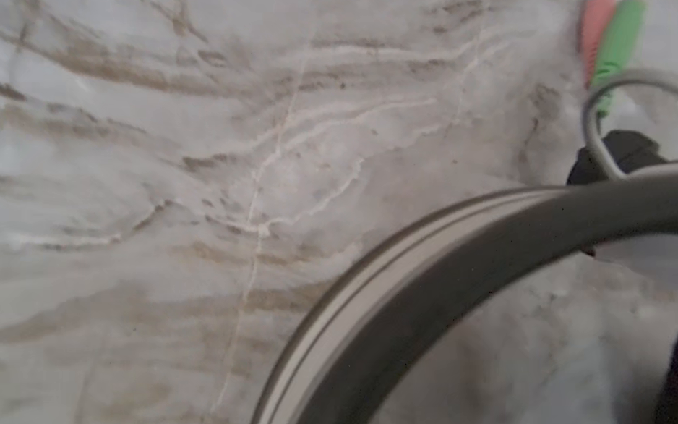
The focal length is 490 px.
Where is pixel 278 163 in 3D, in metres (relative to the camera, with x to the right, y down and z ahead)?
(-0.016, -0.011, 0.128)

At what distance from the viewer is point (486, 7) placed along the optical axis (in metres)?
0.17

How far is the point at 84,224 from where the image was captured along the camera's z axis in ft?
0.34

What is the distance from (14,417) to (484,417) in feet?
0.38

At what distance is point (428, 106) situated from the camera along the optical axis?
0.504 feet

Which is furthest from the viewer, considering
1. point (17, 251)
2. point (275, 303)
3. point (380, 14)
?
point (380, 14)

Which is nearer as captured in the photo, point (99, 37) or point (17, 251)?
point (17, 251)

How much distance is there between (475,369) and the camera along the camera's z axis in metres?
0.13

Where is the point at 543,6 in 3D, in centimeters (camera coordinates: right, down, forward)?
(6.4, -6.0, 18.5)

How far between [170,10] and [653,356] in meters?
0.17

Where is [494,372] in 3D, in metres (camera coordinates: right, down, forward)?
(0.042, 0.042, 0.136)

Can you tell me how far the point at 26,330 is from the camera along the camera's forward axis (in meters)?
0.09

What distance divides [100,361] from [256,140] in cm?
6.3

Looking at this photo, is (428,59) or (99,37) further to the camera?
(428,59)

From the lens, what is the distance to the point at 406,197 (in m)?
0.14

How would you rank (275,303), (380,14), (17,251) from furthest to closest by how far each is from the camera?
(380,14), (275,303), (17,251)

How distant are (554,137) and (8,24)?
0.16 meters

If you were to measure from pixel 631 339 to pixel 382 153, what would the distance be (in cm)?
9.5

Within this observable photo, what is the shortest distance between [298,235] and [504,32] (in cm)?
9.7

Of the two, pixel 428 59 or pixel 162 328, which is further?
pixel 428 59

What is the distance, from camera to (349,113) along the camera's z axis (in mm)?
141

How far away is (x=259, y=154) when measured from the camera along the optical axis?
126mm

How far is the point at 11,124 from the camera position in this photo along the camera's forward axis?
4.07 inches
